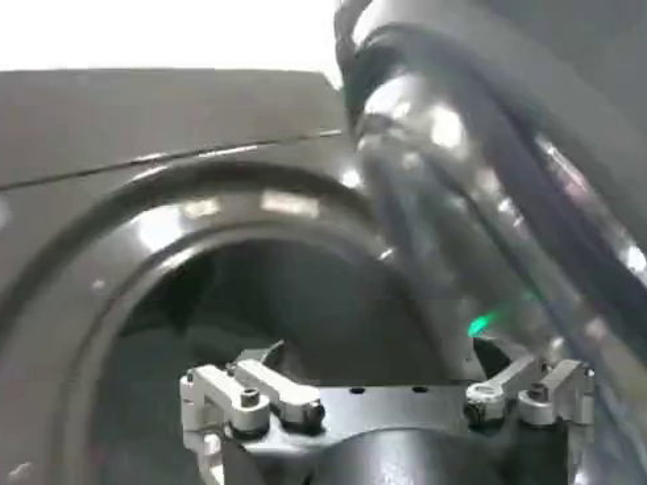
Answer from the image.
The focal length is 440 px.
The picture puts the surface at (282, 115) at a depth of 0.66 meters.
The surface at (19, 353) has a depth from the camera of 0.37 meters.
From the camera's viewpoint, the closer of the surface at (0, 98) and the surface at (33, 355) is the surface at (33, 355).
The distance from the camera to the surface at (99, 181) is 0.46 meters.
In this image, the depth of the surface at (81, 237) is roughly 0.43 meters.
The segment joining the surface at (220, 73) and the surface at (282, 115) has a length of 0.10 meters.
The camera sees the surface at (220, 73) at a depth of 0.63 meters.
